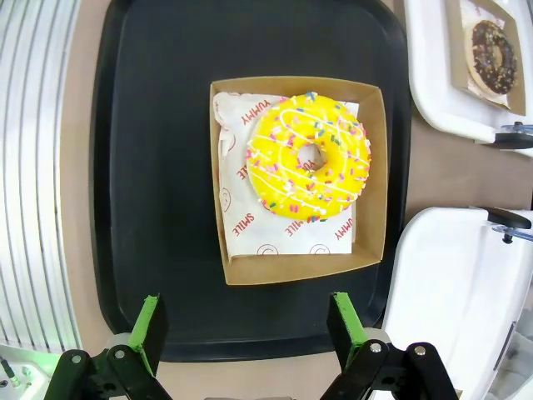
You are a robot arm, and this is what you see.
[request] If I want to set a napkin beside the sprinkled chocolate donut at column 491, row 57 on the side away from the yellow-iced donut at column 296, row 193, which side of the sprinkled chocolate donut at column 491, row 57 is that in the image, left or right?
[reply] Right.
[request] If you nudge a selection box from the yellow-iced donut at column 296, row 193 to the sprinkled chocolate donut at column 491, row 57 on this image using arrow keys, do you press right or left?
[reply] Right.
